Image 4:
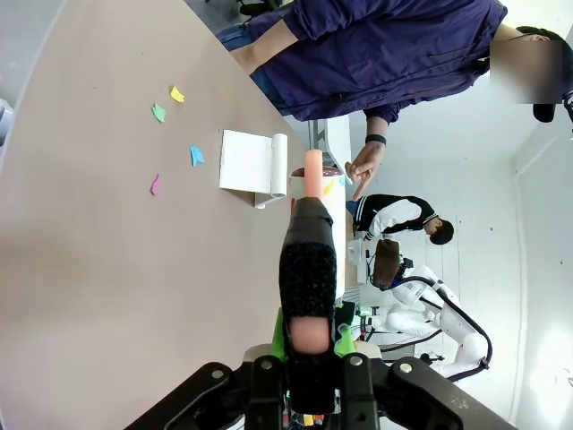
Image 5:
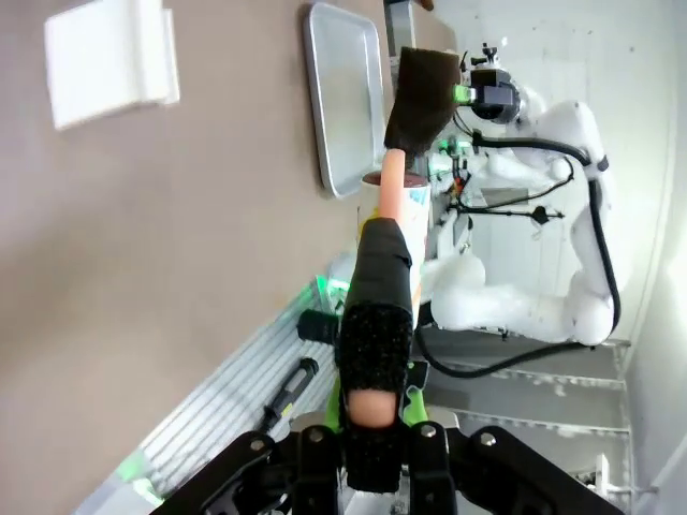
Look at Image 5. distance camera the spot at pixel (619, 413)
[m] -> From the lens, the spot at pixel (619, 413) is about 2.685 m away.
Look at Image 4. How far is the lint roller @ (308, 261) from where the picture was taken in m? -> The distance from the camera to the lint roller @ (308, 261) comes out to 0.093 m.
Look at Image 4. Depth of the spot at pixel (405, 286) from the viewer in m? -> The estimated depth of the spot at pixel (405, 286) from the camera is 1.222 m.
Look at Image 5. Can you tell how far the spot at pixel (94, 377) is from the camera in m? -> The range from the camera to the spot at pixel (94, 377) is 0.324 m.
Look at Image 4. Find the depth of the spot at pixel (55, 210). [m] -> From the lens, the spot at pixel (55, 210) is about 0.240 m away.
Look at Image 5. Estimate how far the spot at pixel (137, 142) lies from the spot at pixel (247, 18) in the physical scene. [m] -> From the spot at pixel (247, 18) to the spot at pixel (137, 142) it is 0.253 m.
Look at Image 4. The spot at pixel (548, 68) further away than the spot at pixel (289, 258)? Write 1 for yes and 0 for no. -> 1
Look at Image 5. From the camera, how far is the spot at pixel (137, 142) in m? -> The distance from the camera to the spot at pixel (137, 142) is 0.346 m.
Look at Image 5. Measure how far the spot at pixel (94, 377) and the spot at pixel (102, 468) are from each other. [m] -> Taking depth into account, the spot at pixel (94, 377) and the spot at pixel (102, 468) are 0.108 m apart.
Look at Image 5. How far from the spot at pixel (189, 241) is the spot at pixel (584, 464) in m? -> Going straight from the spot at pixel (584, 464) to the spot at pixel (189, 241) covers 3.263 m.
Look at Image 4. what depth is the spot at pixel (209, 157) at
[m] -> From the lens, the spot at pixel (209, 157) is about 0.484 m away.
